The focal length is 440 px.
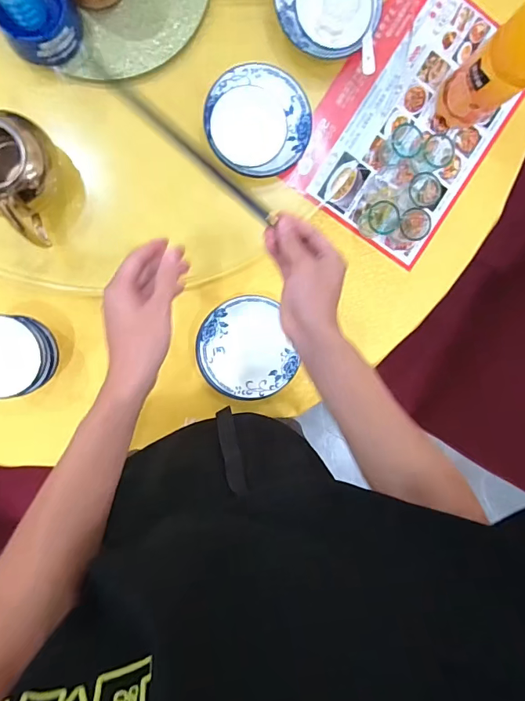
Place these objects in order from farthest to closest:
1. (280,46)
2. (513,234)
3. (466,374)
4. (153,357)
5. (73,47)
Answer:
(513,234)
(466,374)
(280,46)
(73,47)
(153,357)

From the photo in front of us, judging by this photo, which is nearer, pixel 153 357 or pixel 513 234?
pixel 153 357

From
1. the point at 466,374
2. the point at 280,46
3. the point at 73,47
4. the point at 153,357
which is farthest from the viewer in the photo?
the point at 466,374

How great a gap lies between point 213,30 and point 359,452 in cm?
67.4

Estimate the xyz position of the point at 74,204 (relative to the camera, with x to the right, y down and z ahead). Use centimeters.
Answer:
(-29.4, -22.9, 68.6)

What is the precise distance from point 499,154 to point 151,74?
594 millimetres

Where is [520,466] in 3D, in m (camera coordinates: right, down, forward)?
(0.504, 0.227, 0.855)

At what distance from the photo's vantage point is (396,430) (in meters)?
0.430

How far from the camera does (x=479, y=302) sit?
970 millimetres

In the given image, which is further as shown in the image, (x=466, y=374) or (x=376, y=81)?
(x=466, y=374)

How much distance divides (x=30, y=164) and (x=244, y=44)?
0.385m

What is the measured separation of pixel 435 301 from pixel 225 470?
488 mm

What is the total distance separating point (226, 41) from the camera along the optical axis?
693 millimetres

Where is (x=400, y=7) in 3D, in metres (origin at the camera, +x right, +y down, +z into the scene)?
(0.225, -0.562, 0.718)

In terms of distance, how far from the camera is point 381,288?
764 mm

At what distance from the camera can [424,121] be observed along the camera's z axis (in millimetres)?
743

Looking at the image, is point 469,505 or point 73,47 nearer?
point 469,505

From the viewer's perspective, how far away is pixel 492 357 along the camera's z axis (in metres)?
0.928

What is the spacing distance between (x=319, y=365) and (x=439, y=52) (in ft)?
2.075

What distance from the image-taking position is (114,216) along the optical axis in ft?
2.287

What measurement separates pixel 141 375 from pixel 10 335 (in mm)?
300

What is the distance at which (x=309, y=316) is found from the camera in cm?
45.5

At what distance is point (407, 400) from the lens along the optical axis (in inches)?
43.42
